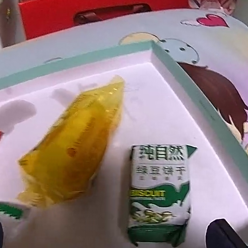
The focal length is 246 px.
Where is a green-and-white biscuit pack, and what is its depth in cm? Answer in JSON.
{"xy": [158, 191], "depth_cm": 15.7}
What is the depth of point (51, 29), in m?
0.40
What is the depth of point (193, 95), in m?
0.22
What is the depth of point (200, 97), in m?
0.21
